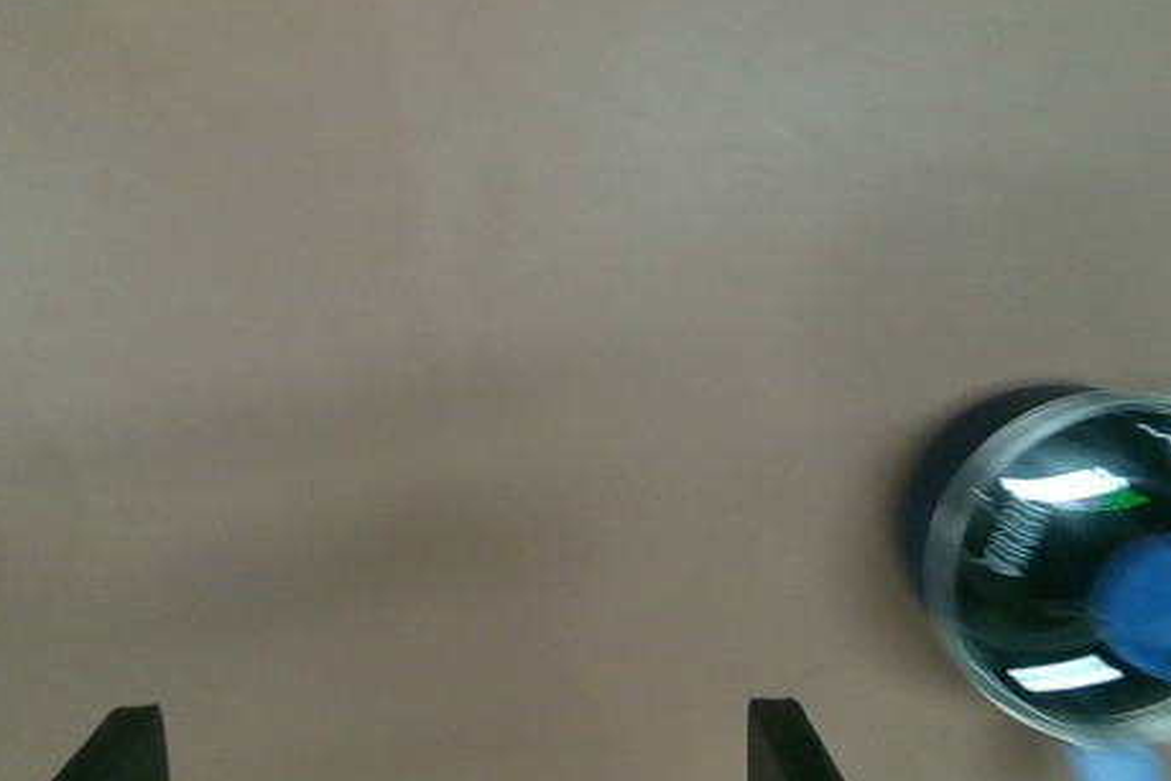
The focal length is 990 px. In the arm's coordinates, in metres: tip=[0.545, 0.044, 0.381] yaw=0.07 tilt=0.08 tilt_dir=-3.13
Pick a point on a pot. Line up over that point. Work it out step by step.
Pot: at (1116, 565)
Where the gripper would land: (555, 387)
Error right in the picture: about 0.266 m
Error up in the picture: about -0.072 m
Picture right, in the arm's axes = (cos(yaw), sin(yaw)) = (cos(0.07), sin(0.07)) = (0.998, 0.070)
Picture up, in the arm's axes = (-sin(yaw), cos(yaw)) = (-0.070, 0.998)
Move = error right * picture right + error up * picture up = 0.266 * (0.998, 0.070) + (-0.072) * (-0.070, 0.998) = (0.271, -0.053) m
Goal = tip + move = (0.545, 0.044) + (0.271, -0.053) = (0.816, -0.009) m
Distance to move = sqrt(0.271^2 + (-0.053)^2) = 0.276 m
Lined up to begin with (within 0.02 m)? 0.276 >= 0.02, so no
